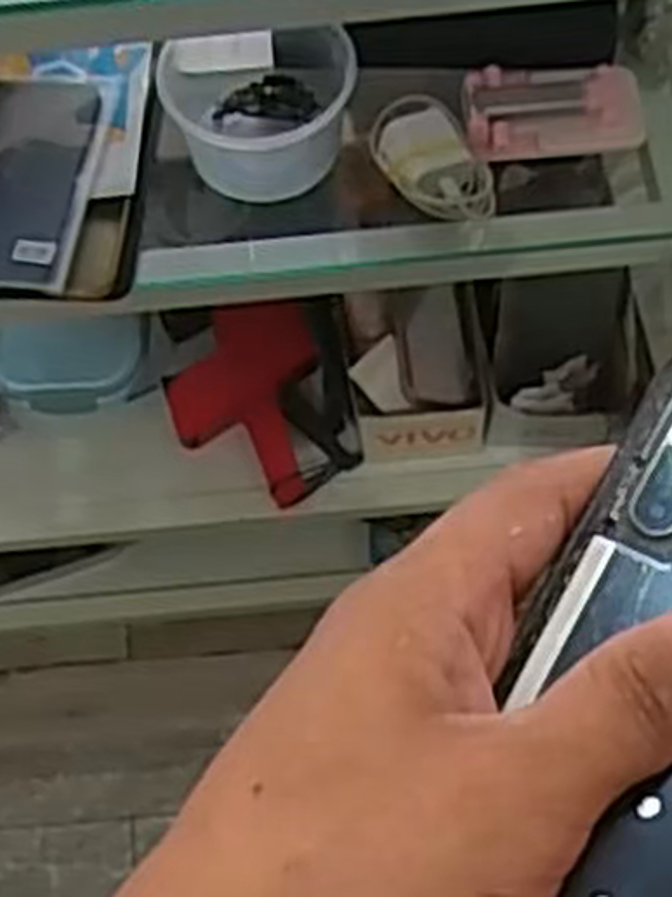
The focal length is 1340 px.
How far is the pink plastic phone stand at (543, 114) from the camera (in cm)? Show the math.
Edges: (464, 117), (641, 104)
Real size ≈ 11.0 cm
Size in the image = sqrt((641 - 464)^2 + (117 - 104)^2) = 177 px
Distance from the camera = focal length * real size / size in the image = 1340 * 11.0 / 177 = 83.3 cm
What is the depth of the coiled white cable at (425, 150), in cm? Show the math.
Edges: (396, 99), (480, 219)
Real size ≈ 9.0 cm
Size in the image = sqrt((480 - 396)^2 + (219 - 99)^2) = 146 px
Distance from the camera = focal length * real size / size in the image = 1340 * 9.0 / 146 = 82.6 cm
